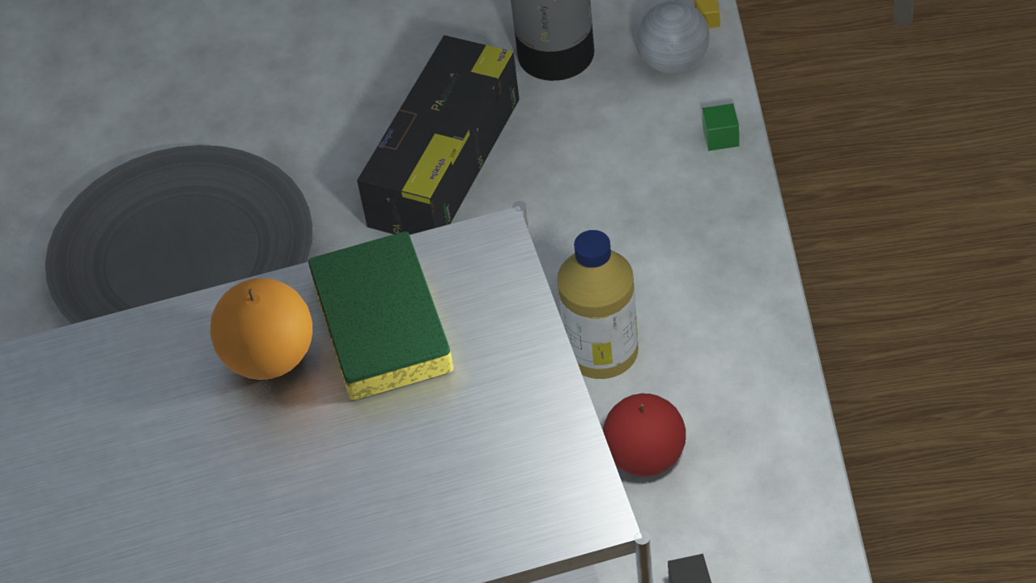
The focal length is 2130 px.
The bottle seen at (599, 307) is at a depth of 177 centimetres.
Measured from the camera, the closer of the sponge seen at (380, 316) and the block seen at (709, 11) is the sponge.
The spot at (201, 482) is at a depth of 143 centimetres.
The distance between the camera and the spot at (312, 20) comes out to 216 centimetres.
